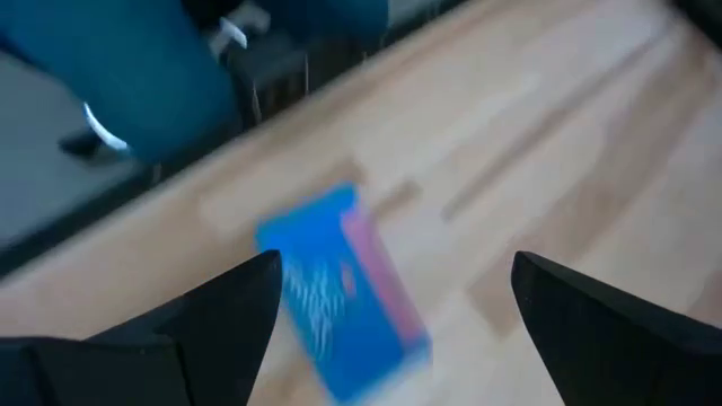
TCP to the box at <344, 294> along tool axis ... 1.5 cm
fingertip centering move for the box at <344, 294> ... Left 1.8 cm / down 2.0 cm
